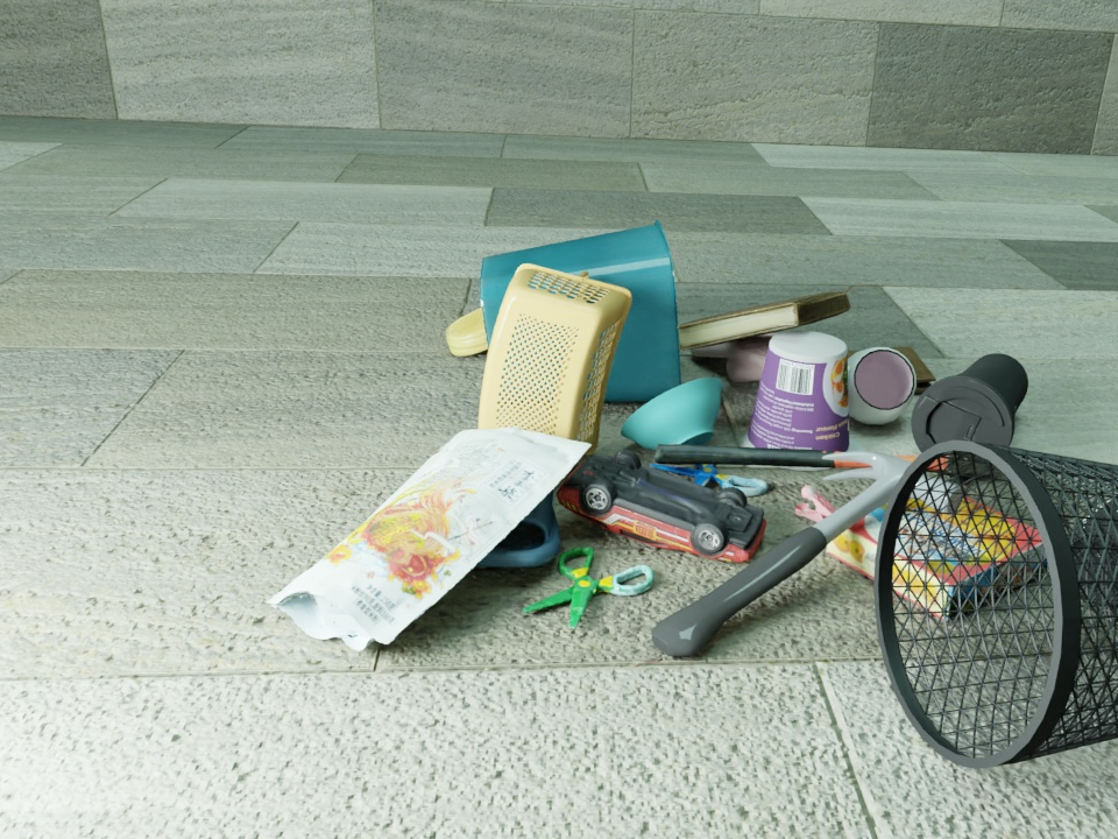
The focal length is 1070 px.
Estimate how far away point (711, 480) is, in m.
1.097
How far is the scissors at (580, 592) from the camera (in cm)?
89.7
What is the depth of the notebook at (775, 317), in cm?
123.8
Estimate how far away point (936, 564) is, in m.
0.945
